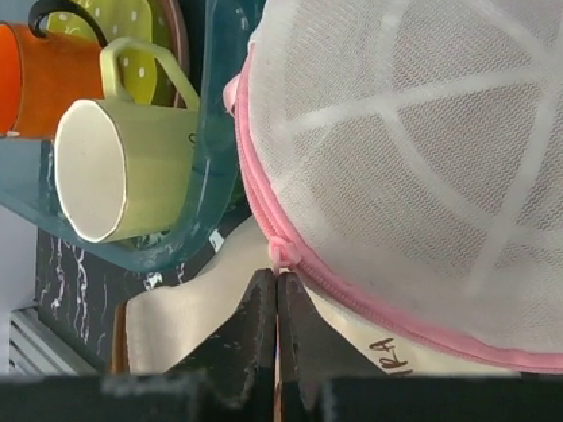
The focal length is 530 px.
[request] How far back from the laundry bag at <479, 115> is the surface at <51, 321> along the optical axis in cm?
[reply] 49.6
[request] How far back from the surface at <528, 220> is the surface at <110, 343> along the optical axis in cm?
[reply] 40.5
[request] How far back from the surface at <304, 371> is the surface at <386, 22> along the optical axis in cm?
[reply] 6.3
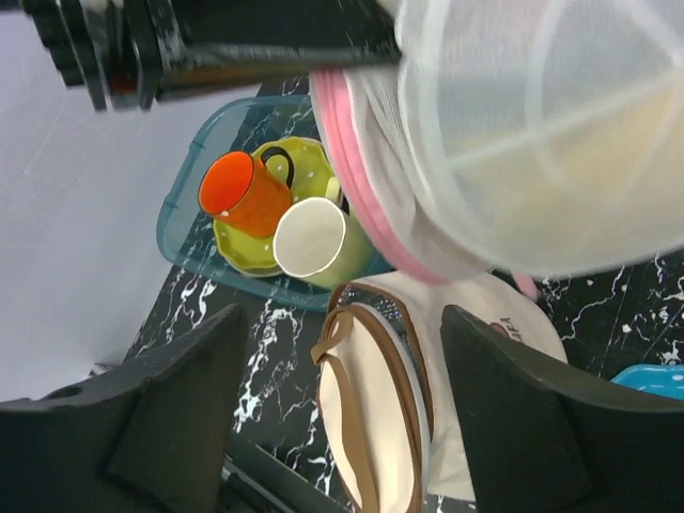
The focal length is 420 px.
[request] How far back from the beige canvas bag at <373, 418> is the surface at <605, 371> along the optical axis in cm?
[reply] 4.7
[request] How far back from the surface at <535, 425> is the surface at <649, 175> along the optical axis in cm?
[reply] 5.2
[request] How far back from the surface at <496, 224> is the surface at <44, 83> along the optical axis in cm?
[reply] 38.0
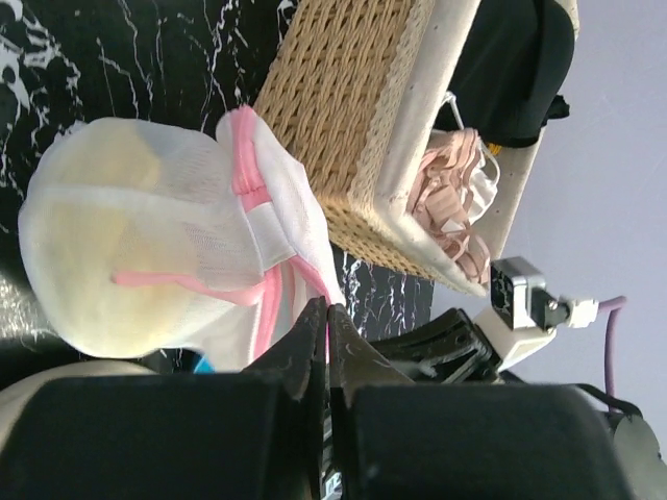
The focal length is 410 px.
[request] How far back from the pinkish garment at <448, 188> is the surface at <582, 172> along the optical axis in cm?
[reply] 21.0
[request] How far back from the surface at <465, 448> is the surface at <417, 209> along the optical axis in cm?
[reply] 38.3
